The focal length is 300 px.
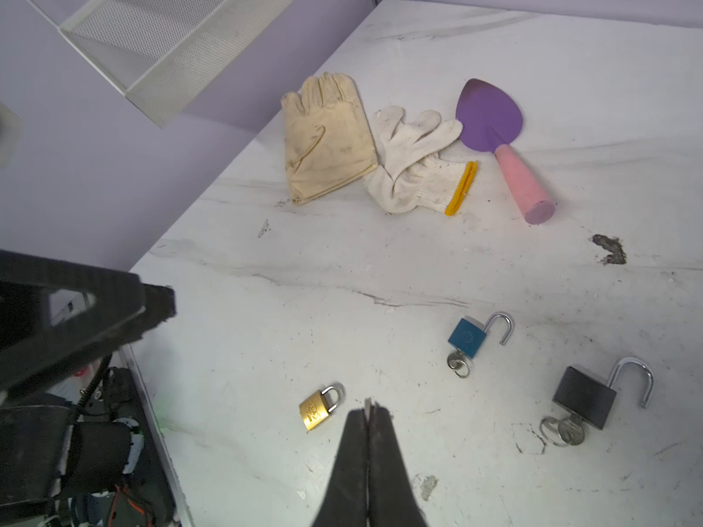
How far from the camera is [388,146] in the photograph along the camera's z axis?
0.382m

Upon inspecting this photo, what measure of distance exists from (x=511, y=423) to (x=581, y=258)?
5.85 inches

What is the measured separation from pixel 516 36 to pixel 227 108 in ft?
1.524

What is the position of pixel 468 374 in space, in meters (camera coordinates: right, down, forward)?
(0.102, 0.090, 0.255)

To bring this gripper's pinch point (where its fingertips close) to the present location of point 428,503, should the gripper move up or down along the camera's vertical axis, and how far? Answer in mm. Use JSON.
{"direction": "down", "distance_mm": 127}

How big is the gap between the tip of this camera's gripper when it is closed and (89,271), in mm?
115

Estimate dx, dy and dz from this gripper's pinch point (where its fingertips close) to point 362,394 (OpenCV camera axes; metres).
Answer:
(0.007, 0.068, 0.189)

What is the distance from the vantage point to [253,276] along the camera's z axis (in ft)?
1.308

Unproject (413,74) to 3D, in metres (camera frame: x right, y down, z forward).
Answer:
(0.096, -0.270, 0.440)

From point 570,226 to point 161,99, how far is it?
45.1cm

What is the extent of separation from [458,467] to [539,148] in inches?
12.07

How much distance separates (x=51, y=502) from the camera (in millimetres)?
263

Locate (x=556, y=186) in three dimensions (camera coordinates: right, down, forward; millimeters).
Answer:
(209, -74, 290)

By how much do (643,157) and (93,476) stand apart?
23.83 inches

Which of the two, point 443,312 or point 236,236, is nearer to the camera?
point 443,312

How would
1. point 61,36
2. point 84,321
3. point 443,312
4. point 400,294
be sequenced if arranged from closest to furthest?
point 84,321, point 443,312, point 400,294, point 61,36

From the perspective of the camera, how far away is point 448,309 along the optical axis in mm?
284

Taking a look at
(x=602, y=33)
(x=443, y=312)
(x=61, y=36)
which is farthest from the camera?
(x=61, y=36)

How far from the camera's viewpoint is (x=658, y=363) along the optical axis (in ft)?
0.691

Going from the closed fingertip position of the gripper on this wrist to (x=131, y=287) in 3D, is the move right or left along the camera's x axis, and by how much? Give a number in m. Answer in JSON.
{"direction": "left", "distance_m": 0.092}

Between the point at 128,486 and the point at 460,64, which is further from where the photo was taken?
the point at 460,64

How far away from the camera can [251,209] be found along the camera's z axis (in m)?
0.455

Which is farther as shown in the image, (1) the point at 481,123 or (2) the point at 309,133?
(2) the point at 309,133

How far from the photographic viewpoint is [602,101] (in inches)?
12.09

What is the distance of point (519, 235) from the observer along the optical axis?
0.937 ft

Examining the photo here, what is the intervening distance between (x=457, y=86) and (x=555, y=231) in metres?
0.241

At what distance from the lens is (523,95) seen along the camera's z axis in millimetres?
349
